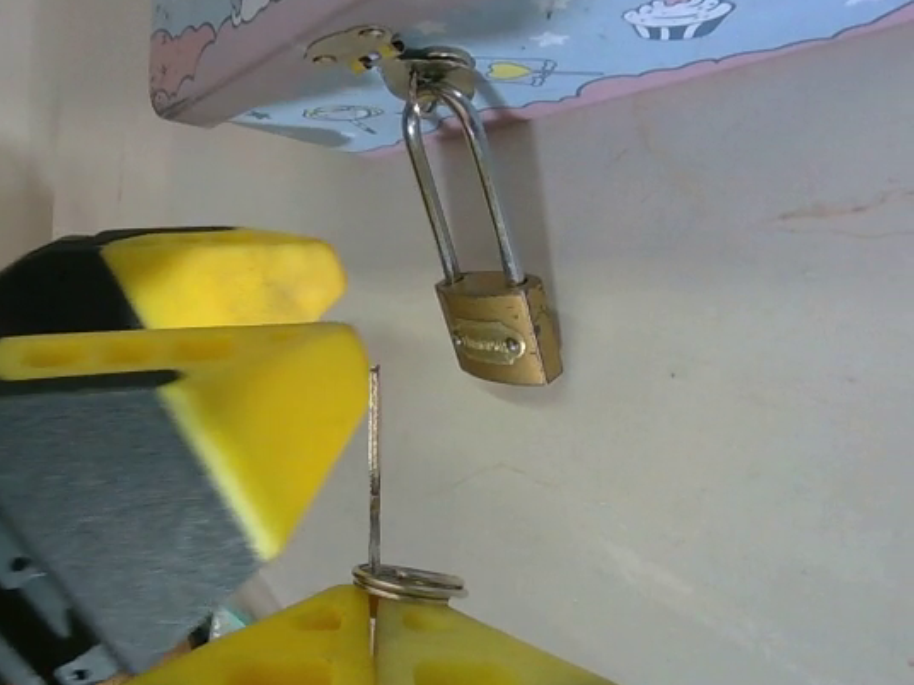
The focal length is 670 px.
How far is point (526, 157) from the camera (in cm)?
17.7
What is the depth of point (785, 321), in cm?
12.7
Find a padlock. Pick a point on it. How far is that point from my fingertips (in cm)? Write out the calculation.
Where the fingertips would meet: pixel (374, 619), depth: about 9.4 cm
Padlock: pixel (498, 319), depth: about 15.9 cm
Ahead = object depth - fingertip depth = 15.9 - 9.4 = 6.5 cm
Right of the fingertips: about 3.0 cm
Down from the fingertips: about -4.8 cm
Total distance = sqrt(ahead^2 + right^2 + down^2) = sqrt(6.5^2 + 3.0^2 + (-4.8)^2) = 8.6 cm
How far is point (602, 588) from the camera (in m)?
0.159
